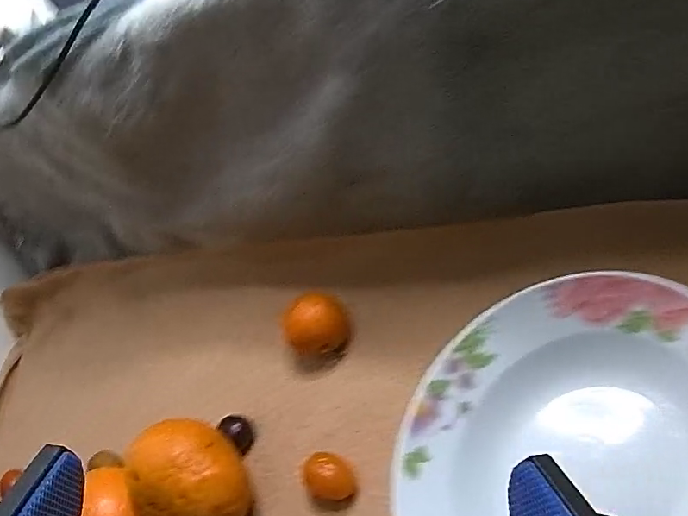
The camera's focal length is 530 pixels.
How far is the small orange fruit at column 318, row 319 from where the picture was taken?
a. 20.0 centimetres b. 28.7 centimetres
b
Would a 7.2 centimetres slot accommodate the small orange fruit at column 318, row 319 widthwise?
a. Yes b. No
a
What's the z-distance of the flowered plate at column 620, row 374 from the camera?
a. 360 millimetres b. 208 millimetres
b
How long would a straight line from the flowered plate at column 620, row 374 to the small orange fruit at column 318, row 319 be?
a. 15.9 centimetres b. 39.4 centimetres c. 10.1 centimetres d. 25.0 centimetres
a
